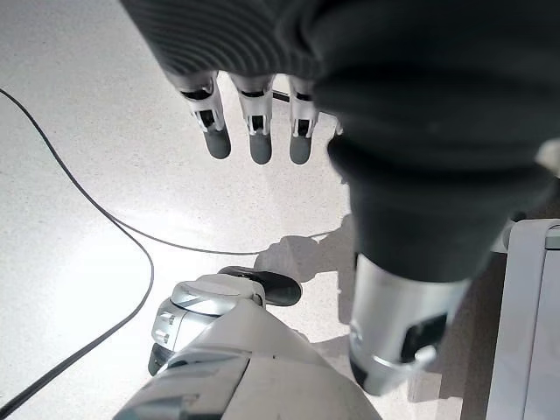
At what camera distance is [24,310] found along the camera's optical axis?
615mm

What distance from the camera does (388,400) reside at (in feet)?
2.118

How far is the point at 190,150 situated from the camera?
669mm

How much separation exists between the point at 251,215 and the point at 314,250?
0.184 metres

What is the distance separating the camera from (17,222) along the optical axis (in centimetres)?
63.0

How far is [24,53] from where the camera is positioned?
0.662 m

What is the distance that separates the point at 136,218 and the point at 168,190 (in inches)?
3.89

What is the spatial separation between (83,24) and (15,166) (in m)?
0.387

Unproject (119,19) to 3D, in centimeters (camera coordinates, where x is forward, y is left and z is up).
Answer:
(67.7, 38.8, 52.8)

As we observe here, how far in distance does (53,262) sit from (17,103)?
1.309 feet

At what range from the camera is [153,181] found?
25.77 inches

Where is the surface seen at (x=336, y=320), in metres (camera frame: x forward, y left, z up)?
(0.670, -0.153, -0.222)

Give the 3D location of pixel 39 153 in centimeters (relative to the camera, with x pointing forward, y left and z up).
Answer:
(64.6, 55.9, 18.5)

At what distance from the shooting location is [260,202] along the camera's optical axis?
2.246 ft

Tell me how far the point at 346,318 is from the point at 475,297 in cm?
32.5

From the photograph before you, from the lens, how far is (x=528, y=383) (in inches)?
18.98

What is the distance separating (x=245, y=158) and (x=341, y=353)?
54.1cm

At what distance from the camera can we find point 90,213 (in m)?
0.638
